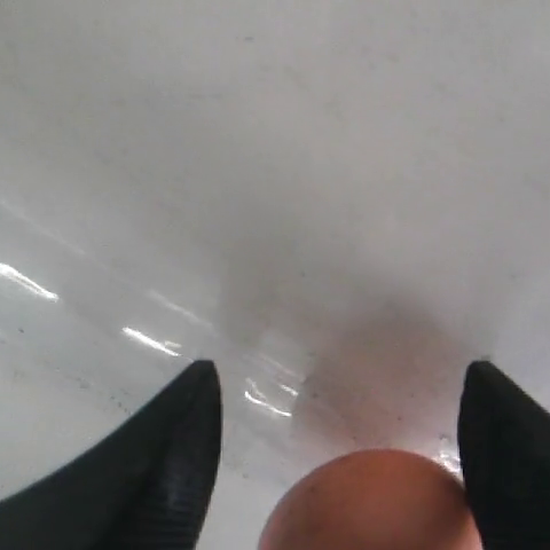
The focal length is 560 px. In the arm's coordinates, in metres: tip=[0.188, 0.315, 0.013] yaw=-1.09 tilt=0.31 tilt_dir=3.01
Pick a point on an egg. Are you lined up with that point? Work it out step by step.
Egg: pixel (371, 504)
Going straight down, the gripper lands at: (352, 367)
Error right in the picture: about 0.008 m
Error up in the picture: about -0.006 m
Picture right, in the arm's axes = (cos(yaw), sin(yaw)) = (cos(-1.09), sin(-1.09)) = (0.462, -0.887)
Picture up, in the arm's axes = (-sin(yaw), cos(yaw)) = (0.887, 0.462)
Move = error right * picture right + error up * picture up = 0.008 * (0.462, -0.887) + (-0.006) * (0.887, 0.462) = (-0.002, -0.010) m
New position = tip + move = (0.188, 0.315) + (-0.002, -0.010) = (0.186, 0.305) m
Length of the move = sqrt((-0.002)^2 + (-0.010)^2) = 0.010 m
Lined up (within 0.02 m)? 0.010 < 0.02, so yes
